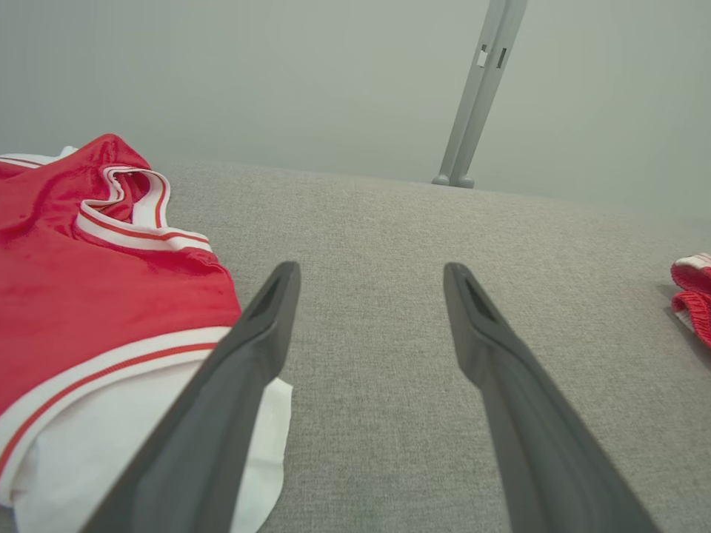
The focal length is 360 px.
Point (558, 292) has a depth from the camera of two hundred eighty-four millimetres.
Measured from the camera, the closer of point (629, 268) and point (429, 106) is point (629, 268).
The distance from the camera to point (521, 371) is seventy-three millimetres.
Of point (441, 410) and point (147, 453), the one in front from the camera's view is point (147, 453).
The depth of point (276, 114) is six hundred twenty millimetres.
